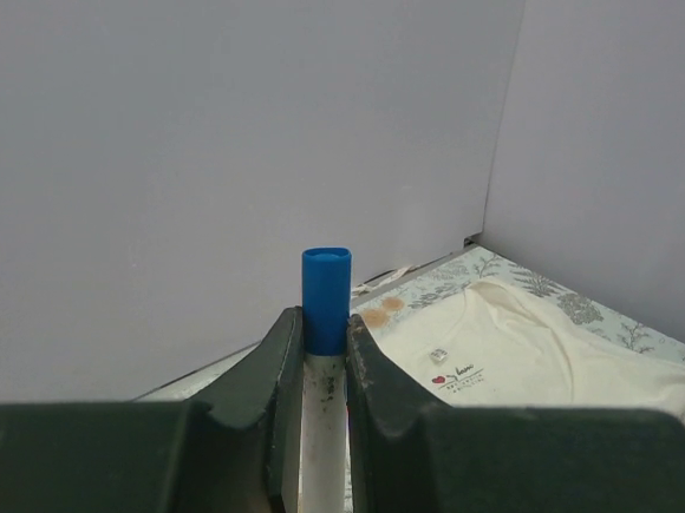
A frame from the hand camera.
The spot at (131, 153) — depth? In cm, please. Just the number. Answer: 37.4
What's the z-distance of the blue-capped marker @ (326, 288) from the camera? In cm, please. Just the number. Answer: 13.6
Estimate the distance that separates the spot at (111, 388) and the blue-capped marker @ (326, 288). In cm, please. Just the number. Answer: 40.4
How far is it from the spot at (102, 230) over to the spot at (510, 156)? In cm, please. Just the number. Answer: 56.0
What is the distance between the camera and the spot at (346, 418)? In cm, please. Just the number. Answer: 14.7
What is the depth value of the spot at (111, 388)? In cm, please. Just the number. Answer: 44.8
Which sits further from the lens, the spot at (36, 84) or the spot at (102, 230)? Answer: spot at (102, 230)
